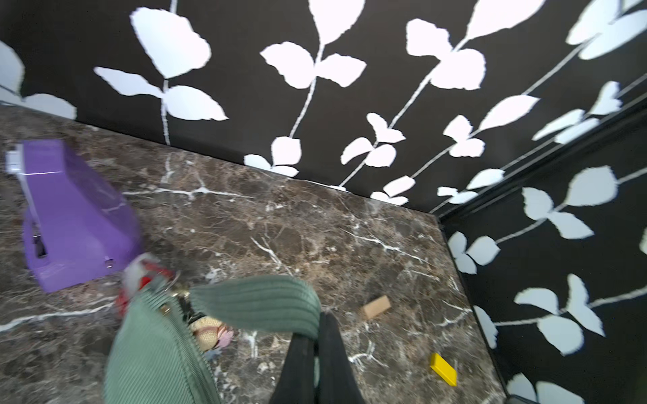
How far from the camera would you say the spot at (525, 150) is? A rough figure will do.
0.61 metres.
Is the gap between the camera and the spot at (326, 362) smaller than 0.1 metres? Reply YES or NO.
YES.
